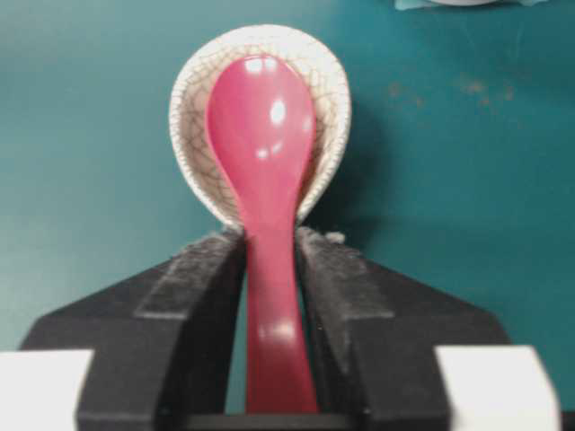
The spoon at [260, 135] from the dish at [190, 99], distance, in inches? 1.2 in
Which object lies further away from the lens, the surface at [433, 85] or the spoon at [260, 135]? The surface at [433, 85]
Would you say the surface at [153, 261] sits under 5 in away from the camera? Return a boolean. False
